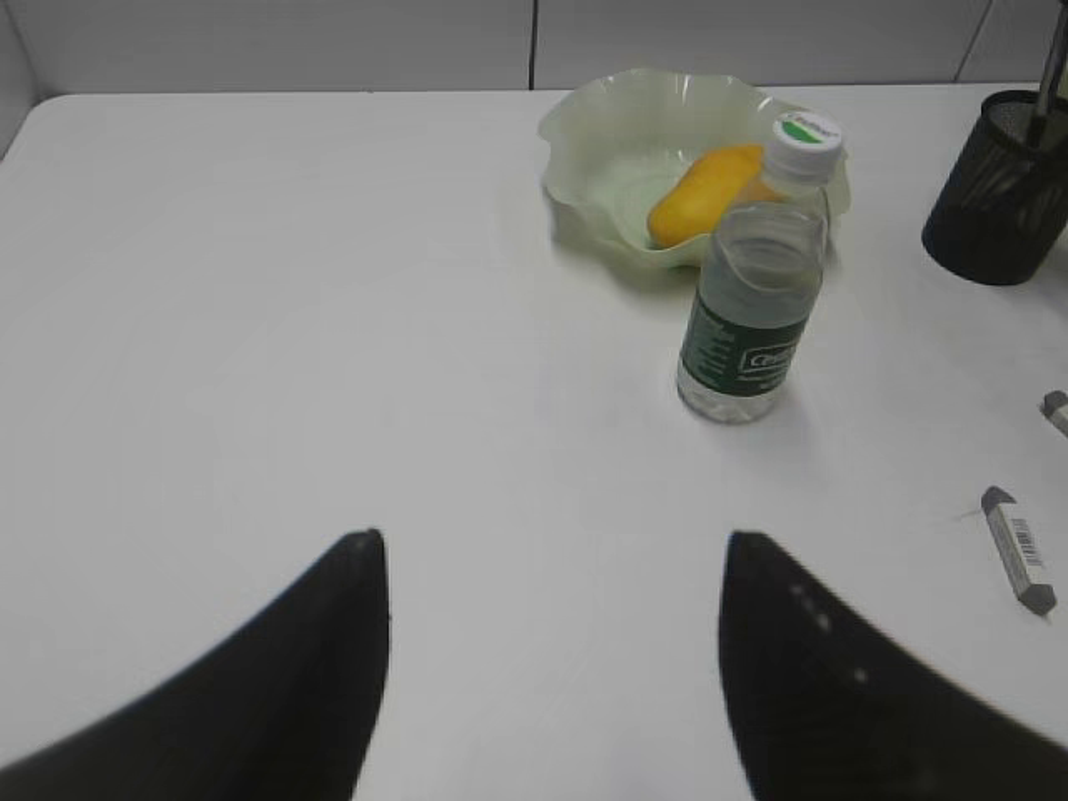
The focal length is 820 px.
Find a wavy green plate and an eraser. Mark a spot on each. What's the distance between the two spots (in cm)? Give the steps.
Wavy green plate: at (596, 130), depth ≈ 60.4 cm
Eraser: at (1017, 548), depth ≈ 39.7 cm
Offset across the image ≈ 32.0 cm
Depth offset = 60.4 - 39.7 = 20.7 cm
Distance = sqrt(offset across the image^2 + depth offset^2) = sqrt(32.0^2 + 20.7^2) = 38.1 cm
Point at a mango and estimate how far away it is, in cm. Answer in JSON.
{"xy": [701, 186], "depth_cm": 52.9}
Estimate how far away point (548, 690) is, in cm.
35.1
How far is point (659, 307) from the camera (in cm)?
52.1
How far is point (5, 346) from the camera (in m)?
0.468
